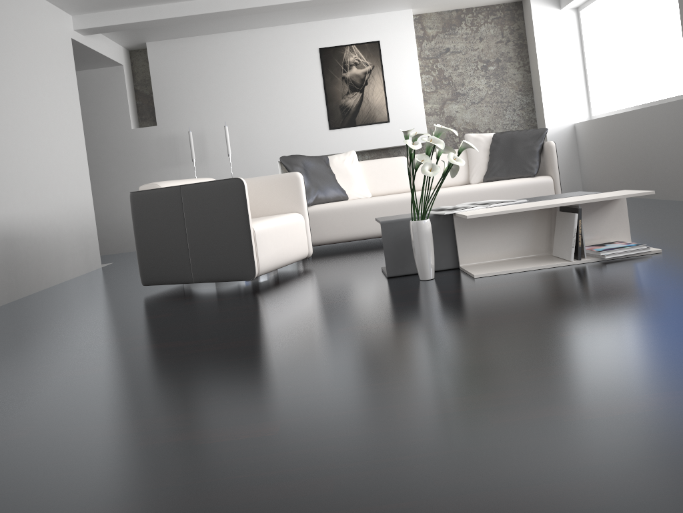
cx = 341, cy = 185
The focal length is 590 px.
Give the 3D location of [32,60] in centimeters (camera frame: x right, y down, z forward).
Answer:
(-259, -105, 491)

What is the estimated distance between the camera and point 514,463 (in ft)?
3.69

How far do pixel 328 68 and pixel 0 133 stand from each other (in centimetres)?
383

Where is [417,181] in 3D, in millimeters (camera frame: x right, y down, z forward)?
(693, -41, 5330)

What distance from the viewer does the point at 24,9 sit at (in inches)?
192

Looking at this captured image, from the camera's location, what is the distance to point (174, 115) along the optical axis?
715 cm

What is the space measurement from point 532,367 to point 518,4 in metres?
6.69

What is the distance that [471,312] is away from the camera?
227cm

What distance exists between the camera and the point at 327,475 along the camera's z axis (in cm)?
117

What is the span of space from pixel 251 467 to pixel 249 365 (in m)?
0.72

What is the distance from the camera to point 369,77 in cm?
716

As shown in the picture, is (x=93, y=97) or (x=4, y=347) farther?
(x=93, y=97)

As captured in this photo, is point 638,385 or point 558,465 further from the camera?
point 638,385

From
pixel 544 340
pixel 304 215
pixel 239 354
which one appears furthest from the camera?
pixel 304 215

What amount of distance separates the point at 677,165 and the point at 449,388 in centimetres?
452

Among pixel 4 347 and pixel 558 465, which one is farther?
pixel 4 347

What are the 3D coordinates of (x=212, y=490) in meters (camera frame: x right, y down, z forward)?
(-0.26, 0.60, 1.17)

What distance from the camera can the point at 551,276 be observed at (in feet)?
9.03

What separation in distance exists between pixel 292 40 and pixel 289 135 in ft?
3.81

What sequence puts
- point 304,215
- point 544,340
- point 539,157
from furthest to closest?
point 539,157
point 304,215
point 544,340

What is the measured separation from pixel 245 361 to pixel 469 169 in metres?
3.71

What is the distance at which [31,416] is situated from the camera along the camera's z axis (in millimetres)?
1736

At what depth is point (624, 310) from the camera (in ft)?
6.70
